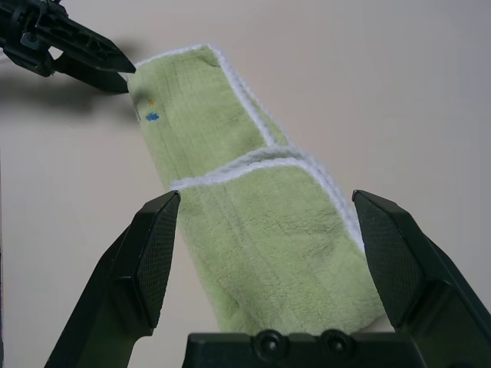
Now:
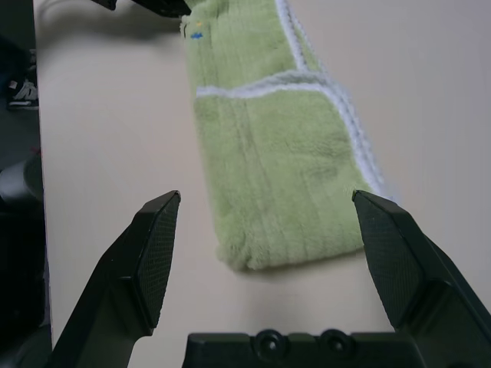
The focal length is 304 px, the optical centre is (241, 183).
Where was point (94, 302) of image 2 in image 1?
on the gripper
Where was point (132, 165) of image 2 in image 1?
[91, 223]
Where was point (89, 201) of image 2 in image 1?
[41, 264]
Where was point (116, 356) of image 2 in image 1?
on the gripper
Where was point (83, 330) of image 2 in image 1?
on the gripper
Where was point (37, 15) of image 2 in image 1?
out of view
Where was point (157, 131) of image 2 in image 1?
[119, 187]
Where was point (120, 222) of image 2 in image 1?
[76, 288]
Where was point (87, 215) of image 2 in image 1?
[39, 280]
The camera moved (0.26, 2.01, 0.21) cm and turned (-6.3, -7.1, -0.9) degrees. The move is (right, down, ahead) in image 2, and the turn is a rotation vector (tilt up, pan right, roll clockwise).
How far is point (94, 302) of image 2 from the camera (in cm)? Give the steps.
Match in image 1: it moves with the camera, so can't triangulate
Depth by eye ≈ 7.7 cm
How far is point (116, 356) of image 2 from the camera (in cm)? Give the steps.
Match in image 1: it moves with the camera, so can't triangulate
Depth by eye ≈ 8.1 cm
